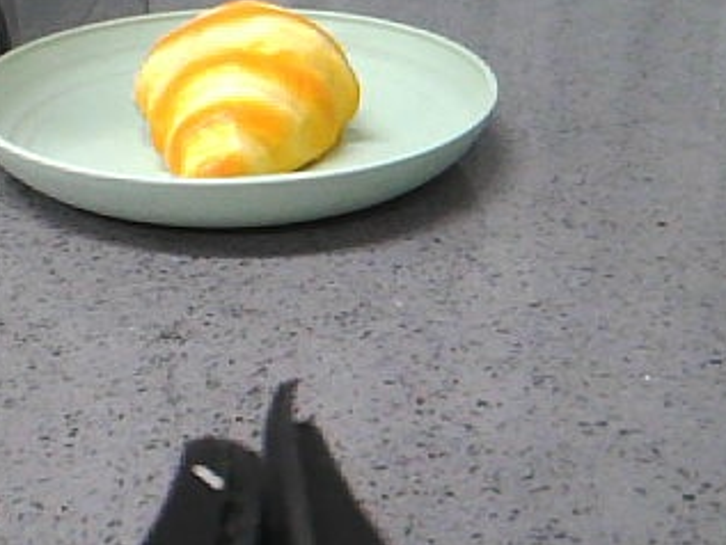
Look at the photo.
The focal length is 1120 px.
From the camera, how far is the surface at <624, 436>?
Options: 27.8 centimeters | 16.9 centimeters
27.8 centimeters
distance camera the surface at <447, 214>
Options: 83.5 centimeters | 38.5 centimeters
38.5 centimeters
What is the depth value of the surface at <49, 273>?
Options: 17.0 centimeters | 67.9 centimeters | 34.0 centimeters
34.0 centimeters
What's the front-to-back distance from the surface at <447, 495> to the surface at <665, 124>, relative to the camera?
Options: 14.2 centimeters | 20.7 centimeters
20.7 centimeters
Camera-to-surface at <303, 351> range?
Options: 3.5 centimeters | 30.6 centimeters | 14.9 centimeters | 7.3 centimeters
30.6 centimeters
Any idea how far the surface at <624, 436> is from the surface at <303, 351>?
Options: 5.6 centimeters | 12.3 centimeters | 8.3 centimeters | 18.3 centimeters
8.3 centimeters
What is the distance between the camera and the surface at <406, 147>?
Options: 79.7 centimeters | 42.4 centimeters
42.4 centimeters
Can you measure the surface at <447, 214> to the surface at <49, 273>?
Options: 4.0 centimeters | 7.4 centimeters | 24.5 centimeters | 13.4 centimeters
13.4 centimeters
